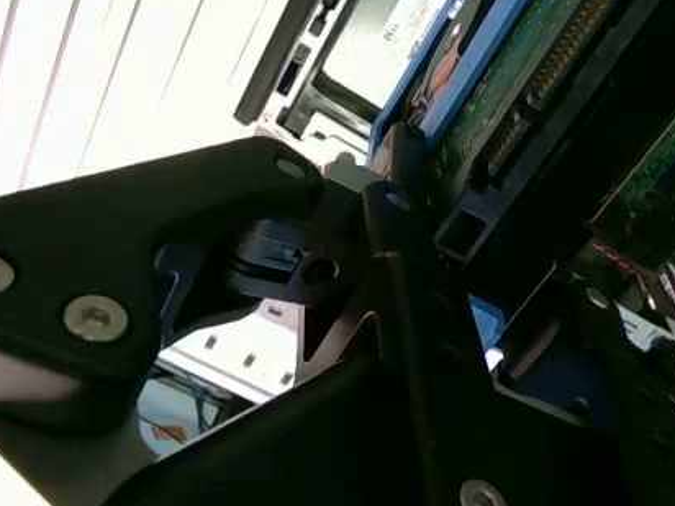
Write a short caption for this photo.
A black mechanical gripper reaches in among computer hardware with blue parts.
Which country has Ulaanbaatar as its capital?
Mongolia
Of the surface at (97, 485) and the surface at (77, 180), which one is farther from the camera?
The surface at (77, 180)
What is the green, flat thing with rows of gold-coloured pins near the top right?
A circuit board
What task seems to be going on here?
Handling computer parts with a gripper
